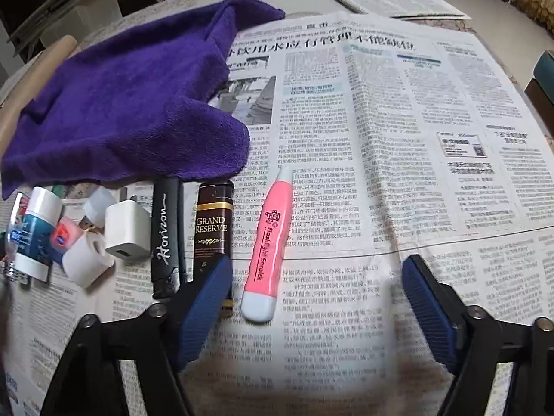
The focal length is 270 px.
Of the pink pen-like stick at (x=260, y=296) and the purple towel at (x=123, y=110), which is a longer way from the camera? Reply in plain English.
The purple towel is more distant.

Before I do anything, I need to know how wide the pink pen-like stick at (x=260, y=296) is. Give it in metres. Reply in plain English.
Around 0.015 meters, I'd say.

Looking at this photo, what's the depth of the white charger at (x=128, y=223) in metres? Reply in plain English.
0.123 meters.

